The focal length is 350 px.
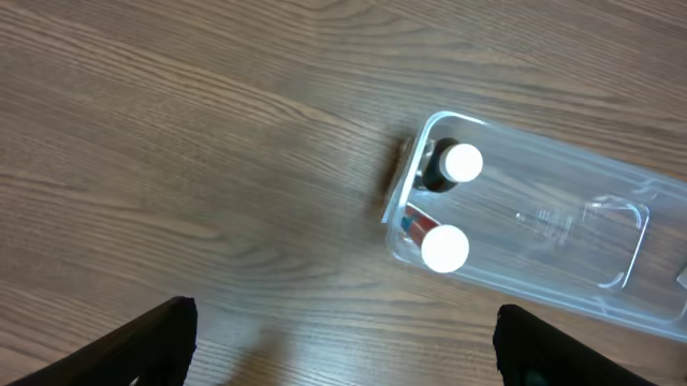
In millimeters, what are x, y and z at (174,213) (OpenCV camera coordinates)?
(-184, 22, 375)

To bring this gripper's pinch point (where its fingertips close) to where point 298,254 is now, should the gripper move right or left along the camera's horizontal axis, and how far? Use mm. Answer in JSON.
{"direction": "left", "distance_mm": 50}

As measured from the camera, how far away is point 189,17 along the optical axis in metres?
0.361

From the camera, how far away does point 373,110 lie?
1.239 ft

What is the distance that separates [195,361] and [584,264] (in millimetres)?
459

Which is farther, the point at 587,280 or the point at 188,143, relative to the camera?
the point at 587,280

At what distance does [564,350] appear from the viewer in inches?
2.67

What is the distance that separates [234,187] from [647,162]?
0.470 metres

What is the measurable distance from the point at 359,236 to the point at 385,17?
0.238 meters

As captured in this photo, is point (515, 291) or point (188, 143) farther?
point (515, 291)

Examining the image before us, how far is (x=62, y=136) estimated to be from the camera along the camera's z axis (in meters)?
0.363

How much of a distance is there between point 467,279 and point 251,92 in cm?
31.6

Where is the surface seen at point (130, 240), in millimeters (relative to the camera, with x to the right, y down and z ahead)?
(-232, 51, 375)

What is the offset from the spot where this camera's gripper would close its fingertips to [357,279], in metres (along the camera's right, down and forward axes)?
(0.016, 0.062, 0.295)

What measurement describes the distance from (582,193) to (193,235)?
43.9 cm

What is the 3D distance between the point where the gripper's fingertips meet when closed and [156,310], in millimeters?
46

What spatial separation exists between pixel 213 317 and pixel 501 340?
36.2 centimetres

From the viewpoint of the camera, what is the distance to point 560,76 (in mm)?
386

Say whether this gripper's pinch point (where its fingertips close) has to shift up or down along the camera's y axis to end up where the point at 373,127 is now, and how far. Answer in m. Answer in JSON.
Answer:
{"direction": "up", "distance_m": 0.106}

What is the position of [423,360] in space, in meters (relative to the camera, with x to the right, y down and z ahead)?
(0.091, 0.193, 0.402)

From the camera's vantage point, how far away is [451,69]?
379mm

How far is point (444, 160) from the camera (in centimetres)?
27.1

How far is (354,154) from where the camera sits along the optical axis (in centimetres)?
38.0

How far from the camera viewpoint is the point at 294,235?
383 millimetres

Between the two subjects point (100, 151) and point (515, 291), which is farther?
point (515, 291)
